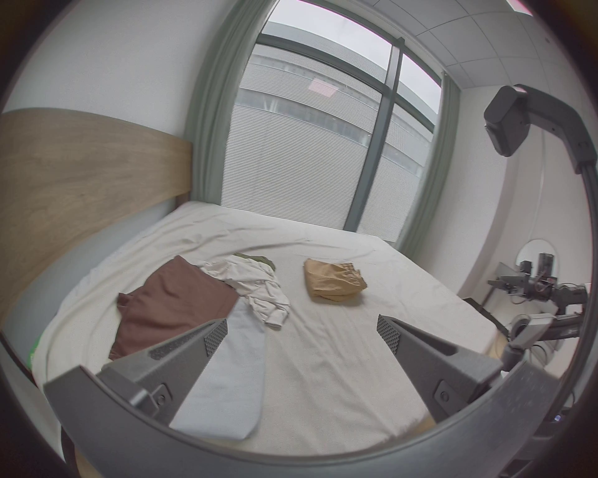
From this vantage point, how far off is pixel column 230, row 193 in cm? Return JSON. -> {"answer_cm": 135.8}
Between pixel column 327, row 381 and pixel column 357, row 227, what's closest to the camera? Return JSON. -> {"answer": "pixel column 327, row 381"}
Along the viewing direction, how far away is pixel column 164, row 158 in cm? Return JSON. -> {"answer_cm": 69.6}
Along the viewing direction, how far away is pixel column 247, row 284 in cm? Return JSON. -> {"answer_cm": 46.5}
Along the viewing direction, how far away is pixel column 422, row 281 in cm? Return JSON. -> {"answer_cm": 89.9}
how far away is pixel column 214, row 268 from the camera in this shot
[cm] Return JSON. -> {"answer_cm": 48.3}
